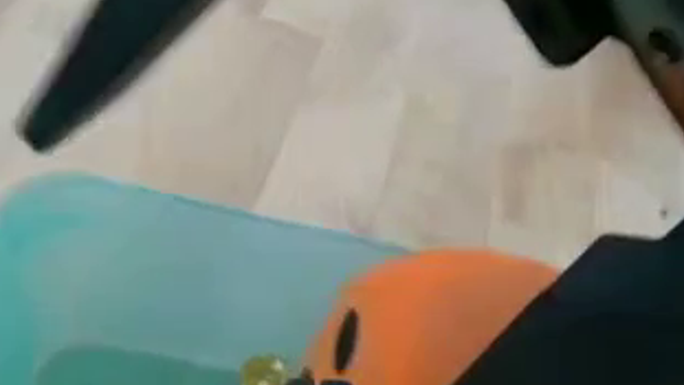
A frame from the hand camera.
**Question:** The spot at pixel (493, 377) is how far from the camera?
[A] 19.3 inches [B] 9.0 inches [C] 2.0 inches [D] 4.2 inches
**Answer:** D

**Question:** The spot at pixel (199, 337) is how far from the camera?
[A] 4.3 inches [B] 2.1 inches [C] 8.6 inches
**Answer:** C

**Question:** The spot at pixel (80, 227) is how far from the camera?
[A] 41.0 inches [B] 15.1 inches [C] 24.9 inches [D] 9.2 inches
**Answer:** D

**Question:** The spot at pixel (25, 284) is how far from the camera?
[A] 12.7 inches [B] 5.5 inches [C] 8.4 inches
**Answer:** C

